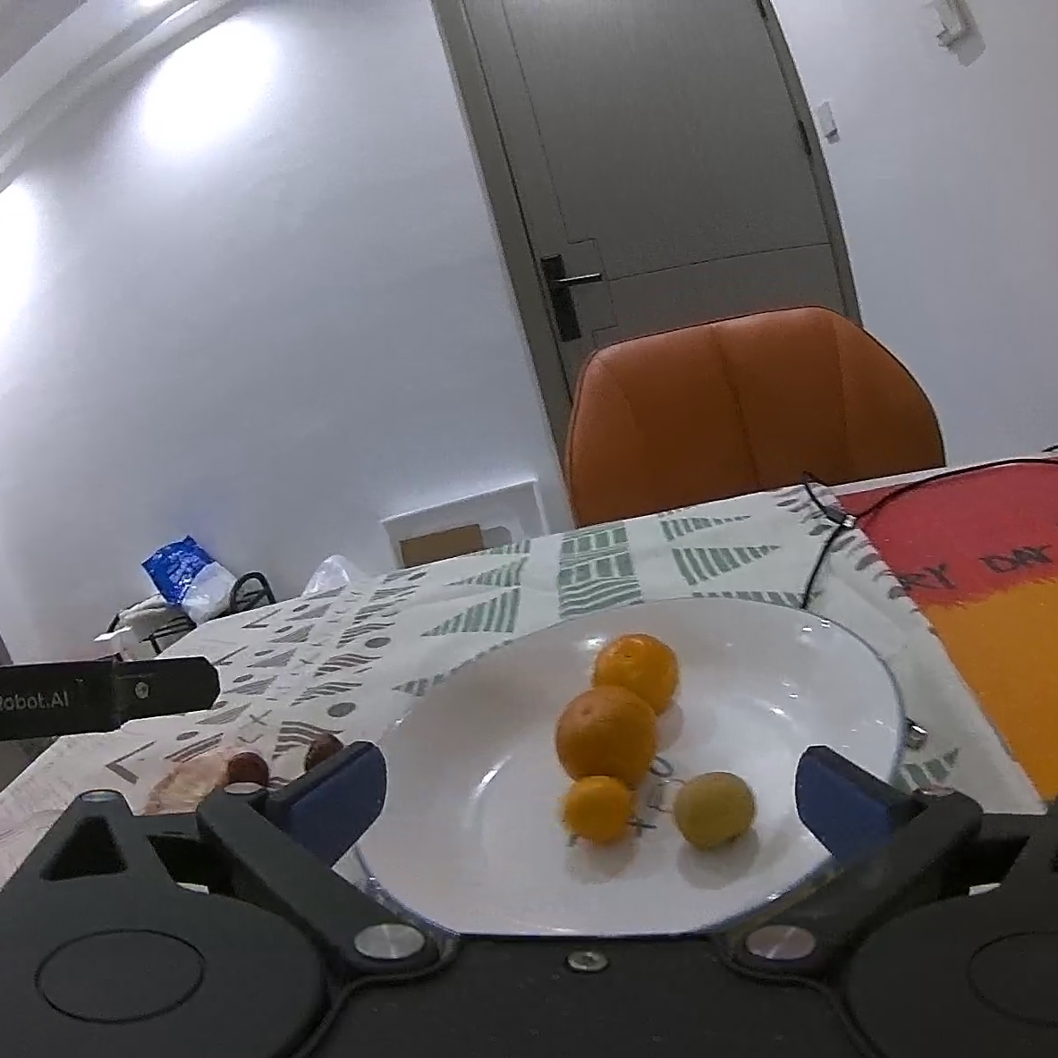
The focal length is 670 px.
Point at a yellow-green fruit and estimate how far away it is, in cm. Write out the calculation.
Position in the image: (715, 810)
Edges: (677, 825), (753, 793)
Size in the image = √((753 - 677)² + (825 - 793)²) = 82 px
Physical size ≈ 2.8 cm
Depth = focal length × physical size / size in the image = 670 × 2.8 / 82 = 22.9 cm
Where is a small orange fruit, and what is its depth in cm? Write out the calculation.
Position in the image: (598, 808)
Edges: (565, 796), (630, 822)
Size in the image = √((630 - 565)² + (822 - 796)²) = 70 px
Physical size ≈ 2.5 cm
Depth = focal length × physical size / size in the image = 670 × 2.5 / 70 = 23.9 cm
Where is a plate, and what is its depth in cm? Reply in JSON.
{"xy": [793, 859], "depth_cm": 19.5}
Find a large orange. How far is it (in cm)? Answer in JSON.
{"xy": [607, 734], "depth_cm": 24.6}
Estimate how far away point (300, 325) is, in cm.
168.6
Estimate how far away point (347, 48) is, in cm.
135.8
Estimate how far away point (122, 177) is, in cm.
147.8
